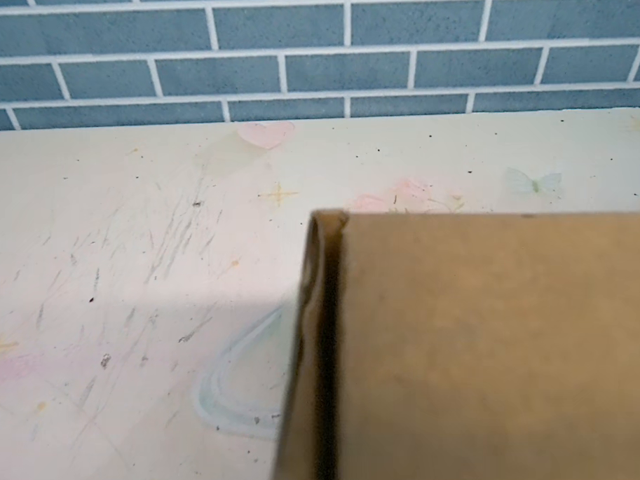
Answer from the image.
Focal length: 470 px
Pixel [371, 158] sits 39.2 cm from the camera.
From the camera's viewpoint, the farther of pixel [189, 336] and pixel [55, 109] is pixel [55, 109].
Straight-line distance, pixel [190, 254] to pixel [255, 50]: 22.5 cm.
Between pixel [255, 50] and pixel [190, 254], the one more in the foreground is pixel [190, 254].
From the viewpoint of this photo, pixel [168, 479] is 20.7 cm away.
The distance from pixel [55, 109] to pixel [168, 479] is 41.1 cm.
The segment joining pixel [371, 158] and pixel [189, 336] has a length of 20.6 cm.
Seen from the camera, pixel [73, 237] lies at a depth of 33.4 cm.
